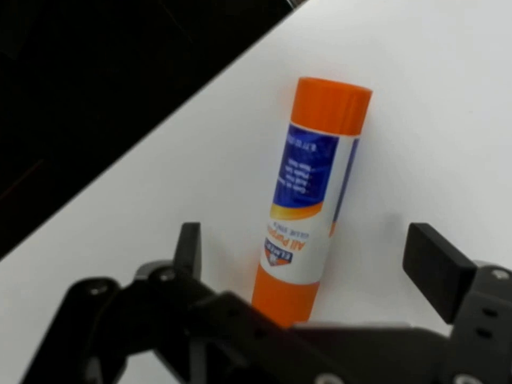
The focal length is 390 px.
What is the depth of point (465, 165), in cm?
15.8
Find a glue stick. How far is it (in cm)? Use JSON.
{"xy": [306, 175], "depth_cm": 13.5}
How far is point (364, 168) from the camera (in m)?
0.160
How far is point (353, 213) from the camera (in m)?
0.166
